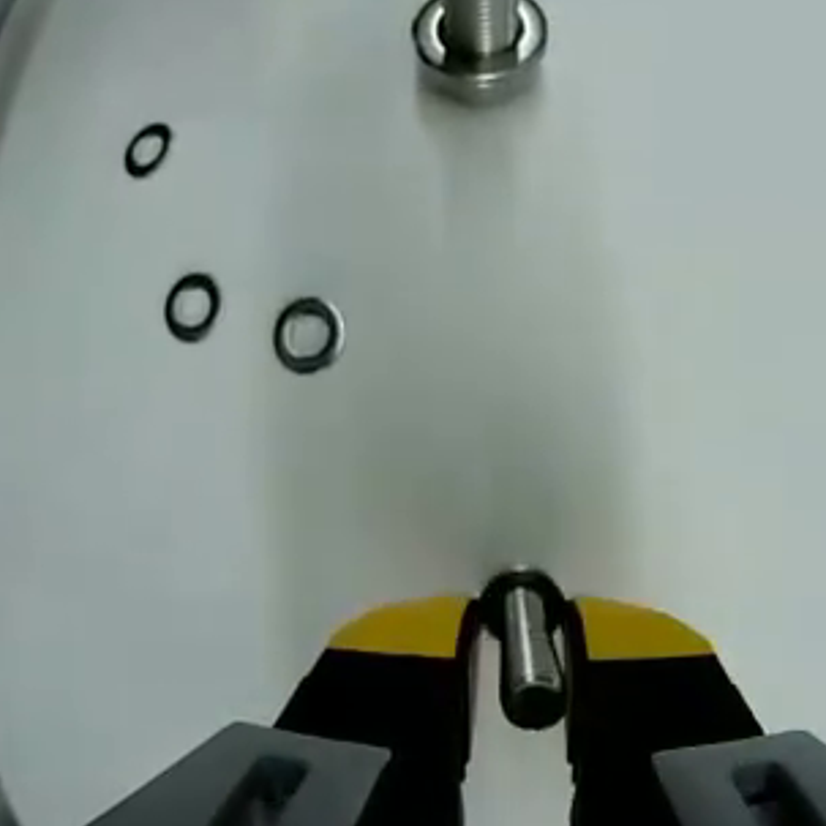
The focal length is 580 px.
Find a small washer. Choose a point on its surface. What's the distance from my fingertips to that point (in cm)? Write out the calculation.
Where the fingertips would meet: pixel (513, 613), depth ~ 12.5 cm
Small washer: pixel (309, 328), depth ~ 14.2 cm
Forward = object depth - fingertip depth = 14.2 - 12.5 = 1.7 cm
Right of the fingertips ~ -5.1 cm
Down from the fingertips ~ -6.7 cm
Straight-line distance = sqrt(forward**2 + right**2 + down**2) = sqrt(1.7**2 + (-5.1)**2 + (-6.7)**2) = 8.6 cm
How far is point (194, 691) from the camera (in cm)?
12.4
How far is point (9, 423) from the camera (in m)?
0.138
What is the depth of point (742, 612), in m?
0.127
